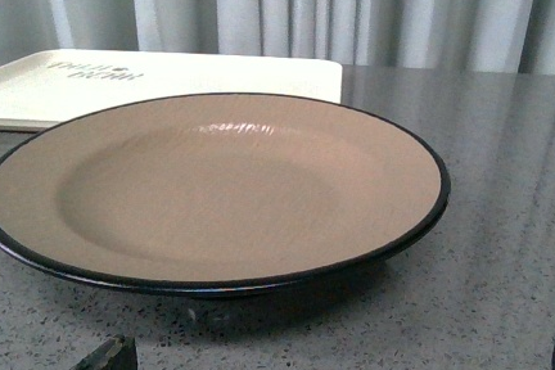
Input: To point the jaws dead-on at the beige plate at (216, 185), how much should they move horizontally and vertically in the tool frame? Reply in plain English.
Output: Shift 53 mm to the left and 56 mm down.
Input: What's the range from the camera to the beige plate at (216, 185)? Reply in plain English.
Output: Approximately 303 mm.
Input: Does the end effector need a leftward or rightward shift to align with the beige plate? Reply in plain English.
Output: It's left for the beige plate.
